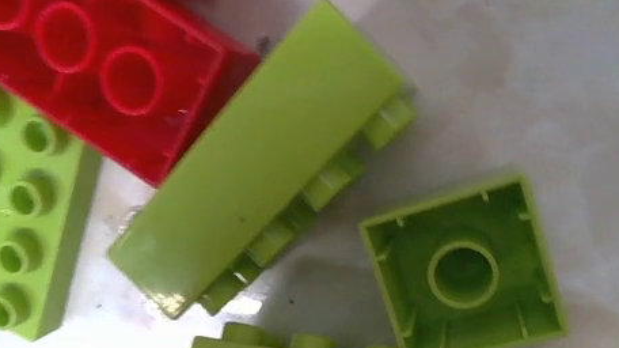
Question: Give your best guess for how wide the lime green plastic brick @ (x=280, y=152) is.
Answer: 2.7 centimeters

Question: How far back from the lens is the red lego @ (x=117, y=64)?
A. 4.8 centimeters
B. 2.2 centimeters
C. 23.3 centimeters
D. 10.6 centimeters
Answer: D. 10.6 centimeters

